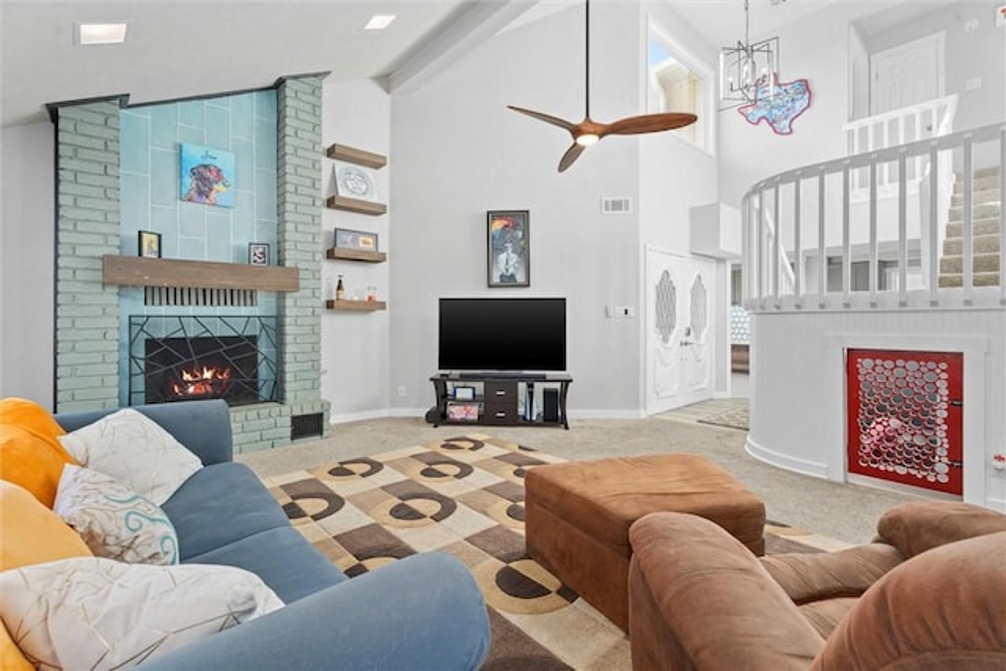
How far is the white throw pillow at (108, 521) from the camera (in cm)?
119.8
